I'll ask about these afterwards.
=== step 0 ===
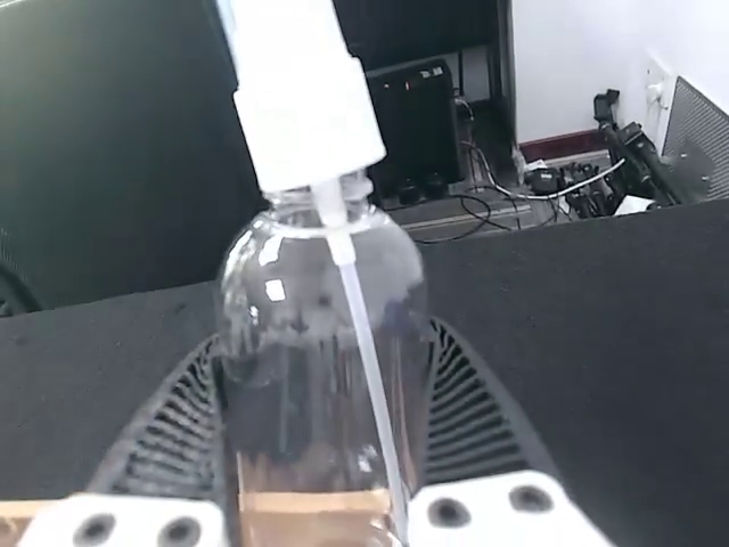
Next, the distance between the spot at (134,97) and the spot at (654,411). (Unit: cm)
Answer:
56.3 cm
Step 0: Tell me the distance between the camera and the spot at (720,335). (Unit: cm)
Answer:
25.4 cm
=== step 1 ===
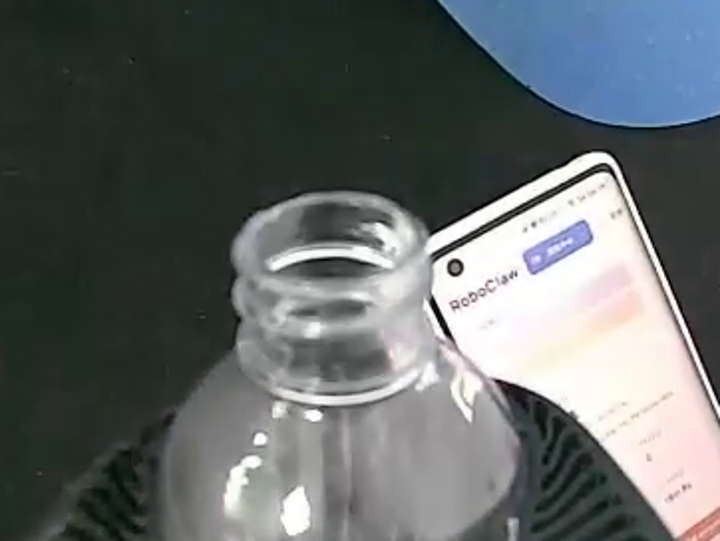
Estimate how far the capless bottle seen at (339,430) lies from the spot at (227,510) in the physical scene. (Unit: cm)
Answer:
1.6 cm
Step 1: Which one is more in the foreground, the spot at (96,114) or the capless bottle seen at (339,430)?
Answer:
the capless bottle seen at (339,430)
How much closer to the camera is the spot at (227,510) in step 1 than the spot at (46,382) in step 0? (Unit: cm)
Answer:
23.7 cm
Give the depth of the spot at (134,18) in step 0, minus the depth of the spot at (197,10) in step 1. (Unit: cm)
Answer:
28.6 cm
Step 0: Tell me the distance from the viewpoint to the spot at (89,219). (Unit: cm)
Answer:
65.1 cm
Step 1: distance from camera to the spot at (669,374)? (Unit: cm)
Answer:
27.3 cm
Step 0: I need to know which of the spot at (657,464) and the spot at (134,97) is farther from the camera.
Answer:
the spot at (134,97)
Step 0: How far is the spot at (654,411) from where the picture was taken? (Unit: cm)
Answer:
23.3 cm
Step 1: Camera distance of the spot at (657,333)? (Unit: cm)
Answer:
27.2 cm
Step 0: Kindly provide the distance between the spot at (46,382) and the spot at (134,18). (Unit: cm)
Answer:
37.8 cm
